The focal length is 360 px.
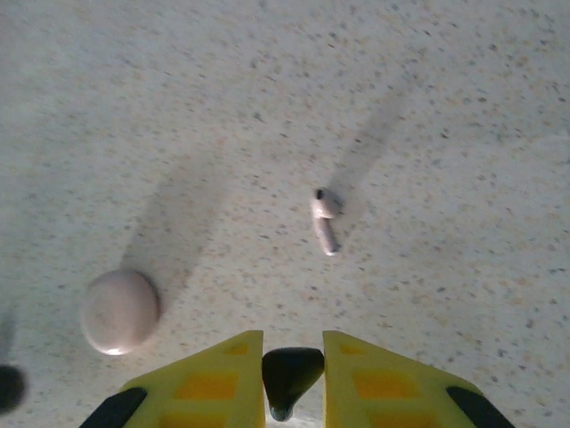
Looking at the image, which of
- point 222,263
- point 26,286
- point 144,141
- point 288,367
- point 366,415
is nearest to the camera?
point 366,415

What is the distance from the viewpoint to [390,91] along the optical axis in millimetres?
177

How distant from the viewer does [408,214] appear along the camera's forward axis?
16.9cm

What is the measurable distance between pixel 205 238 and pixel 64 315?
0.410 ft

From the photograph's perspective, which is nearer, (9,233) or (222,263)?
(222,263)

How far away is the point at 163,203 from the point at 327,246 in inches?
4.28

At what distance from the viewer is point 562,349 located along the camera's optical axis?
142 millimetres

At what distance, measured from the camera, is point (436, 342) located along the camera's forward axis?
15.9 centimetres

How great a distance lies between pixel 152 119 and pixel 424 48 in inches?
6.51

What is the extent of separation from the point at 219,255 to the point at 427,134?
127 millimetres

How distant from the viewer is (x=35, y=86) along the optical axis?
0.277 meters

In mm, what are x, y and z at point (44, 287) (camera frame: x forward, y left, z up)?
(254, 172, -53)

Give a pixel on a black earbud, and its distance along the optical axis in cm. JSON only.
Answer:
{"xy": [292, 373], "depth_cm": 8.3}

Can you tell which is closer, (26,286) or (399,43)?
(399,43)

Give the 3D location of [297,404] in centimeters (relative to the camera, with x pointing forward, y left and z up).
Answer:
(17.9, -0.6, -9.7)

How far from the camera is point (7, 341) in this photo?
26.3 centimetres

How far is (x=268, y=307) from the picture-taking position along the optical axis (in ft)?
0.624

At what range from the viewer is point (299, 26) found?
0.199 meters
